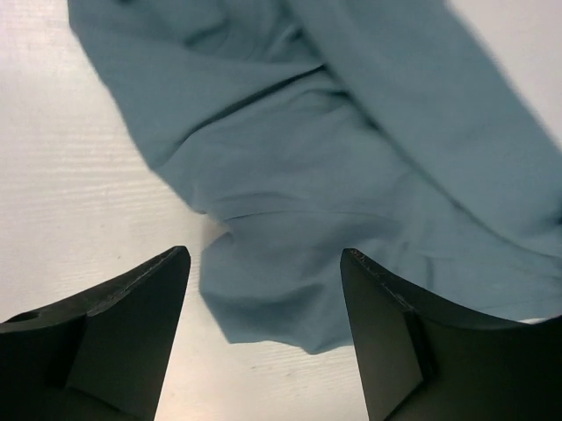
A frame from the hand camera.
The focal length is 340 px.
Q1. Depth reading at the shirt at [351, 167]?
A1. 10.9 in

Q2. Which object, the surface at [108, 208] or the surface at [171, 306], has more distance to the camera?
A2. The surface at [108, 208]

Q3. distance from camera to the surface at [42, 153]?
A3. 8.9 in

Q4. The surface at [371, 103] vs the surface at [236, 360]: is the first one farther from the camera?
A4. No

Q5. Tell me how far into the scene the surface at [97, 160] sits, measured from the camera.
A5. 9.3 in

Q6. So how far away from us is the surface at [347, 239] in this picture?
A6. 11.4 in

